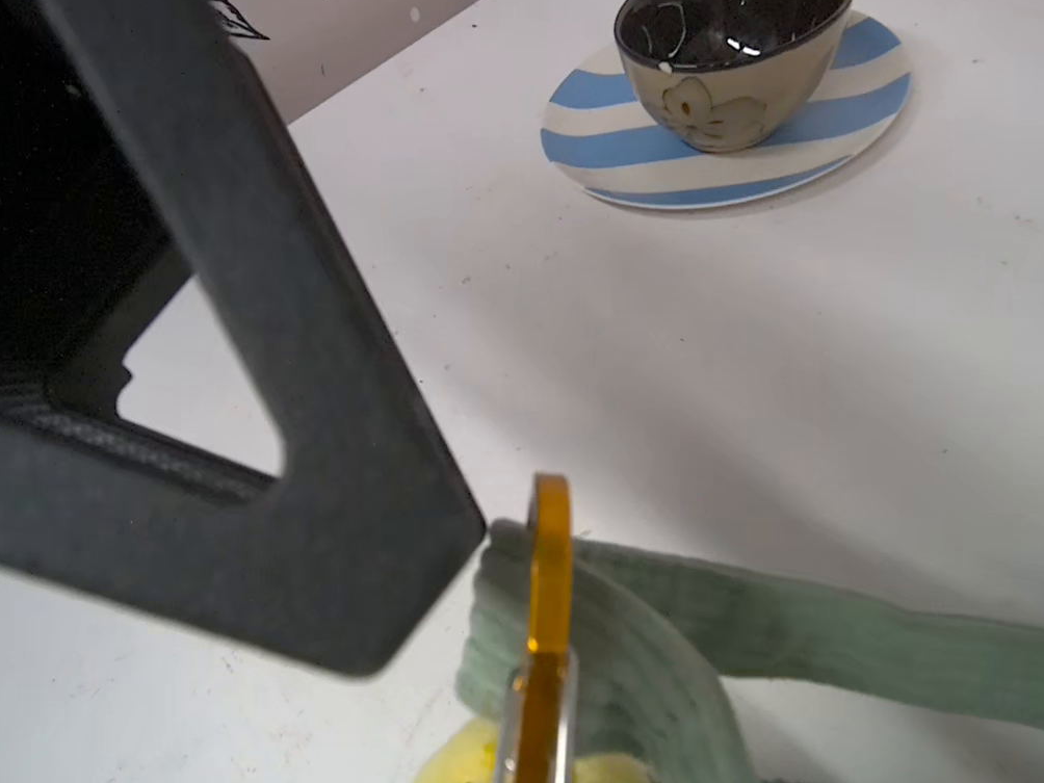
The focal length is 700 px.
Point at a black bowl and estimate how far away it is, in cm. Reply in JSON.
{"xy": [729, 34], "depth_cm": 37.7}
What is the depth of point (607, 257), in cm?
36.0
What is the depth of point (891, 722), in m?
0.207
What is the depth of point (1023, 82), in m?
0.358
